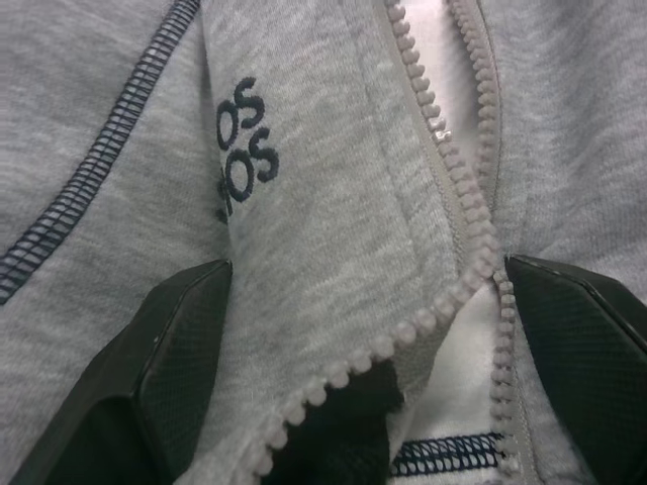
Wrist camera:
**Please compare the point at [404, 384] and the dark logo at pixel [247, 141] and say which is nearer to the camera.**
The point at [404, 384].

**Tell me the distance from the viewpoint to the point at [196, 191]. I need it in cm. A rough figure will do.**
About 10 centimetres.

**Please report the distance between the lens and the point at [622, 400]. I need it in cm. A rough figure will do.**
About 6 centimetres.

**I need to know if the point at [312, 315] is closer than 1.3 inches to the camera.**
No.

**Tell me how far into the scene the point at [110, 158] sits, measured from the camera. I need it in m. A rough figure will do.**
About 0.09 metres.

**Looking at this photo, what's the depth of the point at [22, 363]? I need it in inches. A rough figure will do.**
About 3 inches.

